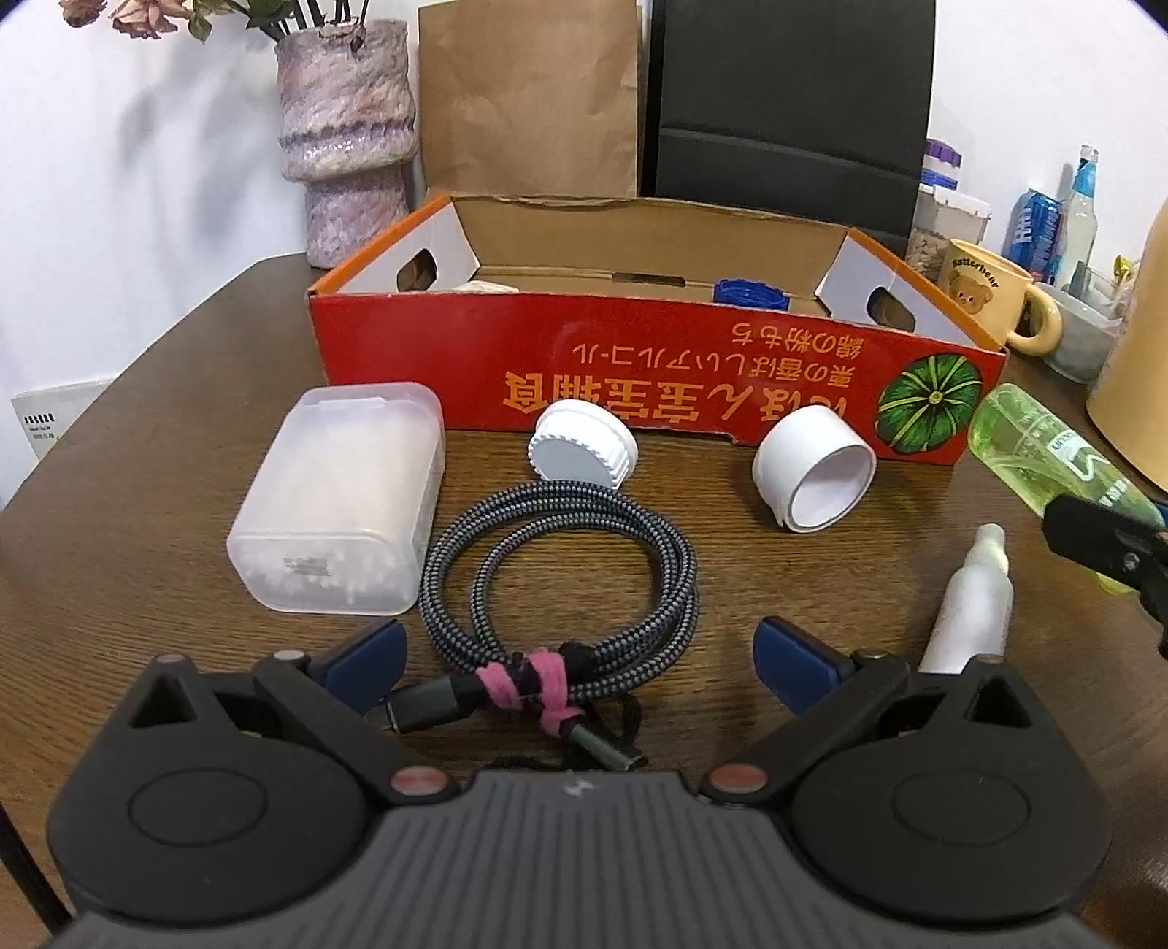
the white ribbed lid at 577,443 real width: 4 centimetres
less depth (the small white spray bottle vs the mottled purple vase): the small white spray bottle
